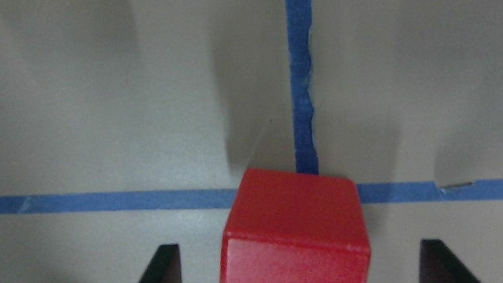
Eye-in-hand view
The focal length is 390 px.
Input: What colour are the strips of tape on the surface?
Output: The strips of tape are blue.
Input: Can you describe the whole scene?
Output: A red block with slanted upper corners sits on a pale grey surface, near where two blue lines meet. Dark tips, probably the gripper's fingers, show at the bottom on either side of the block. Soft shadows fall across the surface, and the image is a little blurry.
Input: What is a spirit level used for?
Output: A spirit level is used to check whether a surface is perfectly horizontal or vertical.
Input: Up or down, going by the wrist camera, to point the end effector at the red block near <297, 244>?
Output: Up.
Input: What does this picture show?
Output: It shows a close view of a red block sitting on a pale surface marked with blue lines, with dark gripper tips at the bottom edge.
